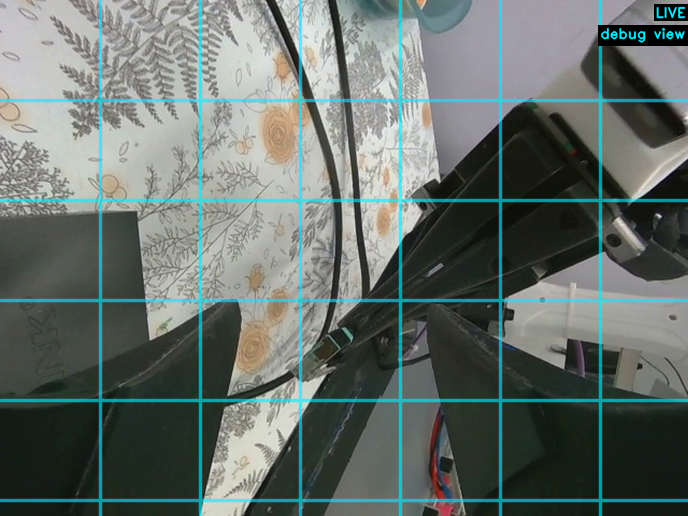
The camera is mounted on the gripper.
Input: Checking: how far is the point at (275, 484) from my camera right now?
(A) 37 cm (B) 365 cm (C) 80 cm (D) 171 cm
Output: (A)
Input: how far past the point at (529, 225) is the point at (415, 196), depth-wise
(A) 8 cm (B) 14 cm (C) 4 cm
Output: (A)
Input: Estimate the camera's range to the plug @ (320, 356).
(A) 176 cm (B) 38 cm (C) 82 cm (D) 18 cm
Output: (D)
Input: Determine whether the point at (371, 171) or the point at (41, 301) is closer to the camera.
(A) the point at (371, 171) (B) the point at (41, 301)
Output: (B)
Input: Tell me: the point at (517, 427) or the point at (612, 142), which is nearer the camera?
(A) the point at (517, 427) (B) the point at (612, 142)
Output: (A)
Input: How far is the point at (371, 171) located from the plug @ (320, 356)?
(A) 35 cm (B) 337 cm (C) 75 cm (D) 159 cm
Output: (A)
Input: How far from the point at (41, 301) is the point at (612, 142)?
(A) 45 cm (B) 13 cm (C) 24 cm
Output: (C)
